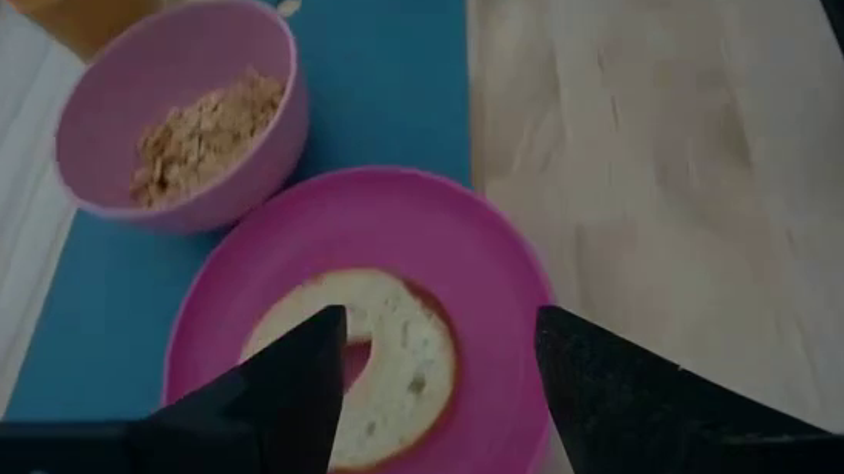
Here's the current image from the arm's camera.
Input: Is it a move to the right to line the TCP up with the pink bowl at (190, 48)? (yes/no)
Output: no
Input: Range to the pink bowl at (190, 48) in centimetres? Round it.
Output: Roughly 32 cm from the viewpoint.
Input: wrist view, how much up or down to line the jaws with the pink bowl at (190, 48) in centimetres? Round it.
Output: Offset is 7 cm up.
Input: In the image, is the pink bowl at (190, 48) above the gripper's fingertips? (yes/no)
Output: Yes.
